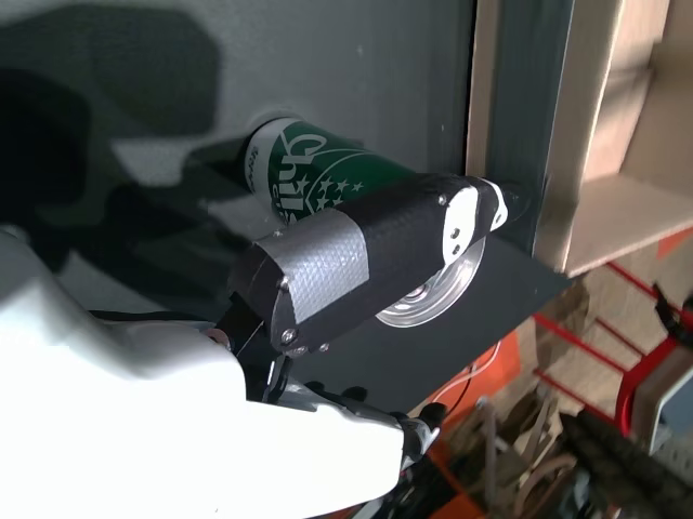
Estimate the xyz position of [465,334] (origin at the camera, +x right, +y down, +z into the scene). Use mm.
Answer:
(111, 70, 412)

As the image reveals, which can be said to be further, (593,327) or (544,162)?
(593,327)

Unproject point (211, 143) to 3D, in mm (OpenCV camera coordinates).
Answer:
(-71, -61, 217)

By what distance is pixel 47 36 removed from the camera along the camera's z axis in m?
0.167

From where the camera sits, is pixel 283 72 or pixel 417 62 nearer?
pixel 283 72

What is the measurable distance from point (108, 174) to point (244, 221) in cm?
7.3

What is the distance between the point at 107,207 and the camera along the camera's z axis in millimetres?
206

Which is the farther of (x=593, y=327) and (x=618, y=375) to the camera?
(x=618, y=375)

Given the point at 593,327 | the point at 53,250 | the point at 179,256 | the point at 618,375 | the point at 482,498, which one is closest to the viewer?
the point at 53,250

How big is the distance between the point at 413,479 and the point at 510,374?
95.5 cm

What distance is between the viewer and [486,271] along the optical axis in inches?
15.09

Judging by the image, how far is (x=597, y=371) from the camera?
104.84 inches

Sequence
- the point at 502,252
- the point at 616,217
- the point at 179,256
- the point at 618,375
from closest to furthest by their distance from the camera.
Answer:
the point at 179,256 → the point at 616,217 → the point at 502,252 → the point at 618,375

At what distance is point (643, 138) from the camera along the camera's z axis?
0.372 metres

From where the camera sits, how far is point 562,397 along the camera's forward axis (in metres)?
2.464

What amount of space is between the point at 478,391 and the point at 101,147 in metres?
2.120

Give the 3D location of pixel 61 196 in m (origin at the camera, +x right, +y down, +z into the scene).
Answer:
(-0.133, -0.030, 0.194)

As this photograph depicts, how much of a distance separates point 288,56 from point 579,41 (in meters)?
0.145

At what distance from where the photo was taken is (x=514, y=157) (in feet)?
0.865

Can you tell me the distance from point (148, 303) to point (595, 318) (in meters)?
2.614

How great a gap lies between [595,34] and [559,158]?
0.062 m

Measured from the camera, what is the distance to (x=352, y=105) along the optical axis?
247 millimetres

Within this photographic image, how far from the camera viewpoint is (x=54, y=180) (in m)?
0.190
